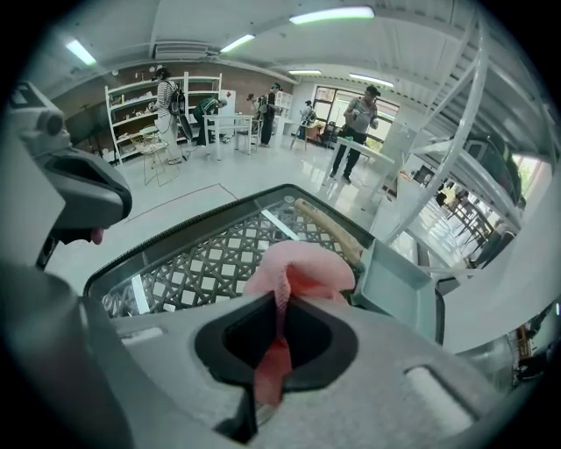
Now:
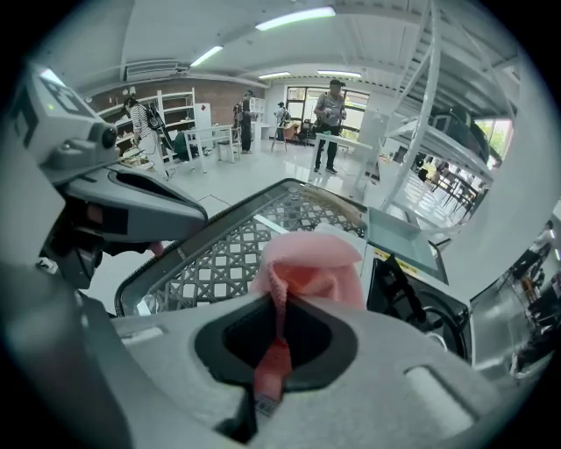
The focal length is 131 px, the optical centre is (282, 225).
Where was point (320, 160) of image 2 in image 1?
[338, 166]
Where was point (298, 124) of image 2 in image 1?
[322, 125]
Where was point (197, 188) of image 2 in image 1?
[208, 174]
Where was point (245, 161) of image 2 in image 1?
[263, 155]
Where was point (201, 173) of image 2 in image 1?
[215, 159]
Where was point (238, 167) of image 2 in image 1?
[254, 160]
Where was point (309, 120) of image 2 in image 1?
[334, 123]
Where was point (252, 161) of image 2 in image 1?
[270, 156]
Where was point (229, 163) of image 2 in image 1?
[245, 154]
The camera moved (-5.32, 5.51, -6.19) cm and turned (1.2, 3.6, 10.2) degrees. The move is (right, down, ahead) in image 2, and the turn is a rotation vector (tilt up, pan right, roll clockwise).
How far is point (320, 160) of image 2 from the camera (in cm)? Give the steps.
Same point in image 1: (338, 166)
Lens distortion: too large to triangulate
Depth by eye ≈ 245.2 cm
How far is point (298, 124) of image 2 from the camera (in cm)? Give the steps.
Same point in image 1: (322, 125)
Lens distortion: too large to triangulate
Depth by eye ≈ 435.0 cm
